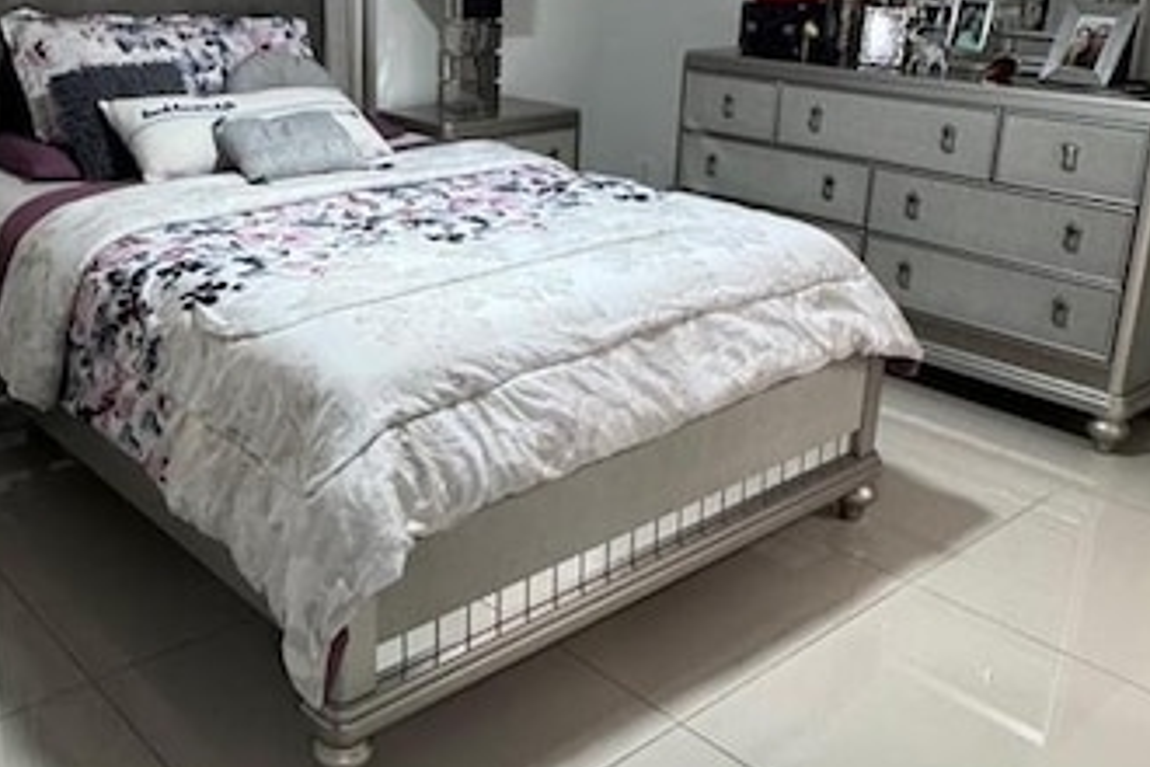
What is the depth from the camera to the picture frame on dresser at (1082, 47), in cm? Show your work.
Edges: (1039, 80), (1136, 9)
Real size across the view ≈ 34.4 cm
Apparent size = √((1136 − 1039)² + (80 − 9)²) = 120 px
Focal length ≈ 1220 px
Depth = focal length × real size / apparent size = 1220 × 34.4 / 120 = 349.7 cm
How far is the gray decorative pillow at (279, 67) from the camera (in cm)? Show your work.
Edges: (227, 90), (344, 89)
Real size across the view ≈ 34.9 cm
Apparent size = √((344 − 227)² + (90 − 89)²) = 117 px
Depth = focal length × real size / apparent size = 1220 × 34.9 / 117 = 363.9 cm
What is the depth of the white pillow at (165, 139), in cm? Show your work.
Edges: (103, 113), (223, 113)
Real size across the view ≈ 32.1 cm
Apparent size = 223 − 103 = 120 px
Depth = focal length × real size / apparent size = 1220 × 32.1 / 120 = 326.4 cm
